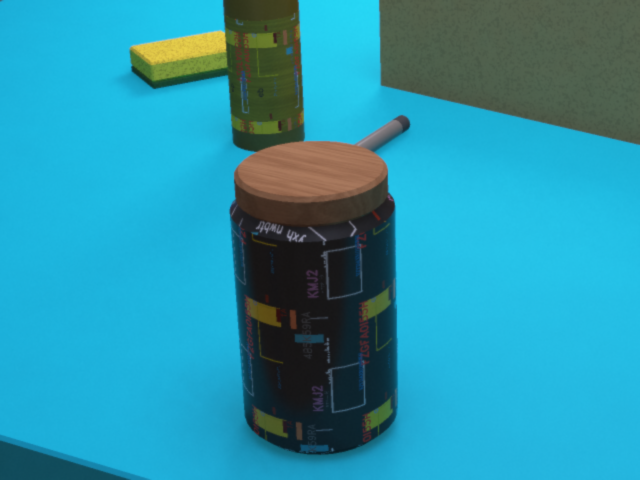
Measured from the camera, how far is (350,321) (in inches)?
24.27

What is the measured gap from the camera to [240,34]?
3.228 feet

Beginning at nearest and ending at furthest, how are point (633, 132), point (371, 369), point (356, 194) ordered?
point (356, 194), point (371, 369), point (633, 132)

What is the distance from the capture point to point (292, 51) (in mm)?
996

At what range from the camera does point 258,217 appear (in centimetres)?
60.3

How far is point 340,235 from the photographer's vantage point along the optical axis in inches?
23.51

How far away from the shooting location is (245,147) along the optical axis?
3.360 feet

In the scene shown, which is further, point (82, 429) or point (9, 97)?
point (9, 97)

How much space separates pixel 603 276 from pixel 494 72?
11.93 inches

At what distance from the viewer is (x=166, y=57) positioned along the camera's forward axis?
116.8cm

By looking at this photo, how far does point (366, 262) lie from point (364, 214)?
0.074 ft

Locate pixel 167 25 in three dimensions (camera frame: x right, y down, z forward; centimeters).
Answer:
(-15.5, -21.8, 134.7)

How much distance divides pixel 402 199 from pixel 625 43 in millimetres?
212

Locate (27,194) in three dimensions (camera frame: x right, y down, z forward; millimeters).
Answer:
(-213, -33, 962)

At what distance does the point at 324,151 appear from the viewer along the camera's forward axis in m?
0.639

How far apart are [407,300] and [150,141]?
338mm

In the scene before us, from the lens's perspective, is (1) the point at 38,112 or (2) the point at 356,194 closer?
(2) the point at 356,194
